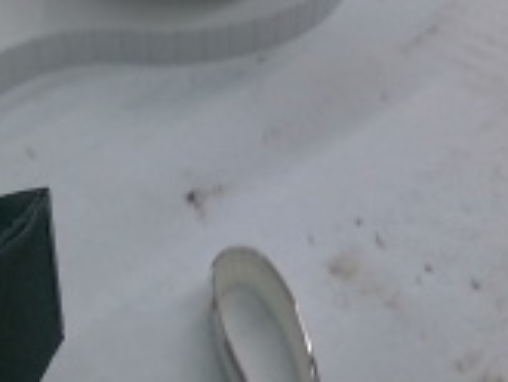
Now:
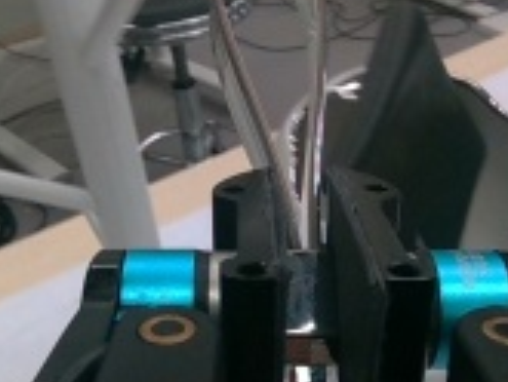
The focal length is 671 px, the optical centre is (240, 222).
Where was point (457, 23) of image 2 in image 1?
out of view
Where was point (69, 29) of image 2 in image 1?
out of view
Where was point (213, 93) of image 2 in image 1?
out of view
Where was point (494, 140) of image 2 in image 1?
out of view
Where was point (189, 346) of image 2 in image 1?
on the gripper
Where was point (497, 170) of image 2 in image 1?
out of view
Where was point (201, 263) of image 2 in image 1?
on the gripper
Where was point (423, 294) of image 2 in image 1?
on the gripper
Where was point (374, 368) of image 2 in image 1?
on the gripper
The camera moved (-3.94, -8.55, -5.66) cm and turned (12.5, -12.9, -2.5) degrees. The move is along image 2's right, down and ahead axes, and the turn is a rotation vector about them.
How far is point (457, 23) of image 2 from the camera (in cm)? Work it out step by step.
Same point in image 1: out of view, so can't triangulate
Depth by eye ≈ 220.3 cm
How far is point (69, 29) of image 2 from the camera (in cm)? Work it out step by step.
Same point in image 1: out of view, so can't triangulate
Depth by eye ≈ 19.2 cm
